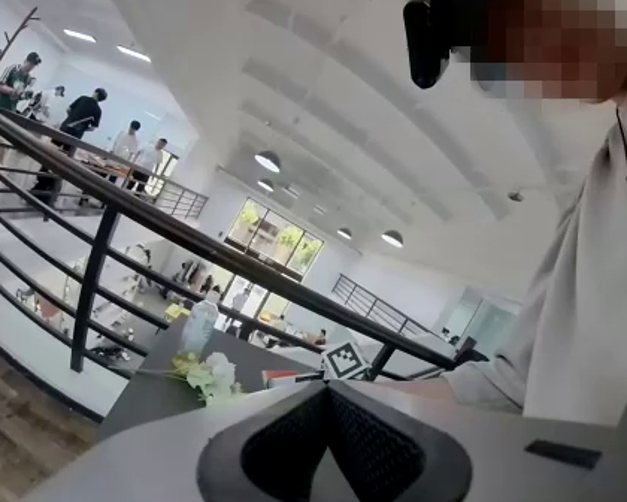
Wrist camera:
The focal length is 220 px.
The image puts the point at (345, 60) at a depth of 8.5 feet.
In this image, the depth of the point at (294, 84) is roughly 11.7 feet.
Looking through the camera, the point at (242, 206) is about 22.9 feet away.
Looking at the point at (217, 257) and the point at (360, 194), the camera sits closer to the point at (217, 257).
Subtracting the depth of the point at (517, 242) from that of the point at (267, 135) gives 6.8 feet.
